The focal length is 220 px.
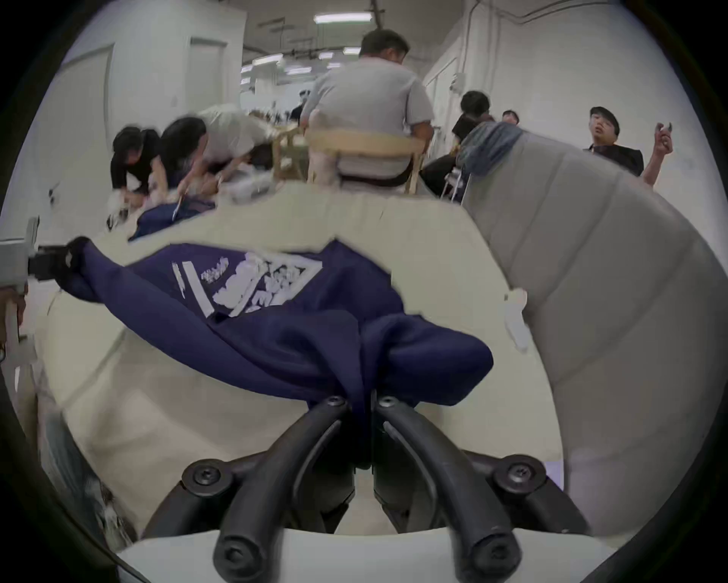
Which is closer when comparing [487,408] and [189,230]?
[487,408]

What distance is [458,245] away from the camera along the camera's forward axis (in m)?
0.560

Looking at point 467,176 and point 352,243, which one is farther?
point 467,176

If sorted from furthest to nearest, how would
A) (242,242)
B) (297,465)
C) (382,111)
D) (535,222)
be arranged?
(382,111) > (242,242) > (535,222) > (297,465)

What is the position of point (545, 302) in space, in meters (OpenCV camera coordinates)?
(0.350, 0.020, 0.320)

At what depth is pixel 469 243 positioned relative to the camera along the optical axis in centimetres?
57.7

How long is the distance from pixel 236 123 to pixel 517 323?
4.236ft

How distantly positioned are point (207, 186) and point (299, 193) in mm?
470

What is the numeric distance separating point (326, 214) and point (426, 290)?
38.2cm

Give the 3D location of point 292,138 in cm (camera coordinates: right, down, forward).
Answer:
(-46.9, -101.5, 114.0)

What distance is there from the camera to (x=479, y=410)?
0.254 m

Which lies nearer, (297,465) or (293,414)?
(297,465)

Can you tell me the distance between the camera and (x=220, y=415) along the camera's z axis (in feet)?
0.706

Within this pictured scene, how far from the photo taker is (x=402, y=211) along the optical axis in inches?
26.91

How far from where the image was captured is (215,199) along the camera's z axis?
686 mm

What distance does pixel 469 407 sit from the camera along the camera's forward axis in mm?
258

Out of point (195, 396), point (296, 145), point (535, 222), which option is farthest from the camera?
point (296, 145)

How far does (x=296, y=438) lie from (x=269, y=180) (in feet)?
2.903

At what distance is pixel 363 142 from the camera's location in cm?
69.6

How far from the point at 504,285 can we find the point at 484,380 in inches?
10.82

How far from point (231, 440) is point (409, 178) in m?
1.113

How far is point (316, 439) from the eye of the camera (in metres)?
0.063

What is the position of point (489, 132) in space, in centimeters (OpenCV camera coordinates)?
(37.7, -47.9, 45.8)
